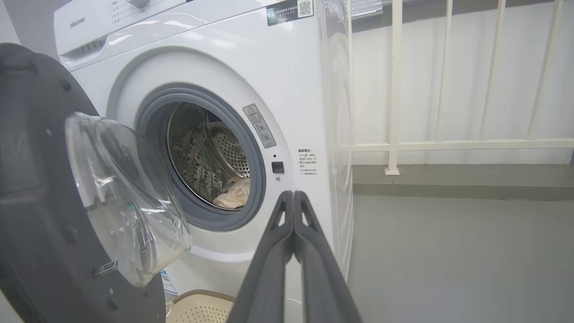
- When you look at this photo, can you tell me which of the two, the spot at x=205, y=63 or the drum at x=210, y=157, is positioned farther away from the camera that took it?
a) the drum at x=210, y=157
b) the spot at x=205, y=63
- a) the drum at x=210, y=157
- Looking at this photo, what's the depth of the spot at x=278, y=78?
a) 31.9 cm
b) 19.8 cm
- a) 31.9 cm
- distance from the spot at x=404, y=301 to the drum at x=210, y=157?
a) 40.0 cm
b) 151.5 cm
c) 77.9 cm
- c) 77.9 cm
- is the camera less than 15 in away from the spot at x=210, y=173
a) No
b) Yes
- a) No
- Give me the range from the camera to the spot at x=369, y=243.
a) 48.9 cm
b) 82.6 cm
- b) 82.6 cm
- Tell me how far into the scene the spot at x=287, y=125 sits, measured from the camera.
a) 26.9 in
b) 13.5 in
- b) 13.5 in
